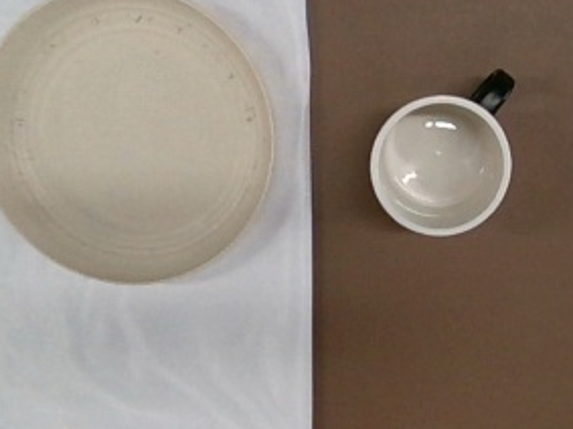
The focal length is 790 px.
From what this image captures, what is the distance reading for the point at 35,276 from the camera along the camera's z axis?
663 millimetres

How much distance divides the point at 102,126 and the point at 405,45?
0.794 feet

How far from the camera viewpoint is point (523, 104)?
0.585 metres

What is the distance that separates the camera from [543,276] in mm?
603

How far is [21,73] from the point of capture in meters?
0.631

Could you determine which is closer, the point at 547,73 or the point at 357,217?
the point at 547,73

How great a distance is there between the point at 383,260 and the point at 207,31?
0.726ft

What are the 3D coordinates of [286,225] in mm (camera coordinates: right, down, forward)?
(2, 9, 626)

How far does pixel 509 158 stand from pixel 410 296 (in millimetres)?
144

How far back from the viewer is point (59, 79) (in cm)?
63.2

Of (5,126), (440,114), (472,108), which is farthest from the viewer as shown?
(5,126)

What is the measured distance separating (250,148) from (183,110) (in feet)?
0.192

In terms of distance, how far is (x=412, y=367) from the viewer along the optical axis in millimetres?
632

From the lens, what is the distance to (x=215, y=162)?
0.623m

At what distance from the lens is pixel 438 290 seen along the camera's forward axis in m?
0.619

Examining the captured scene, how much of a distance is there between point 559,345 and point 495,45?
0.802ft

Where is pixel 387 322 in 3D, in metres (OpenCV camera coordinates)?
(0.083, 0.088, 0.630)

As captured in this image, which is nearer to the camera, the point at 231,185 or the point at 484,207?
the point at 484,207

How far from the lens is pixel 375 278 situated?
2.052 feet

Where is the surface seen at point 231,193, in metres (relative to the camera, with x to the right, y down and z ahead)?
(-0.041, -0.016, 0.625)

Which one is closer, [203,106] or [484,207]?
[484,207]

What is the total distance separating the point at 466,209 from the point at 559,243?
0.084 metres

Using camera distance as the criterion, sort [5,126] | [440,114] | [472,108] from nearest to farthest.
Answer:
[472,108], [440,114], [5,126]
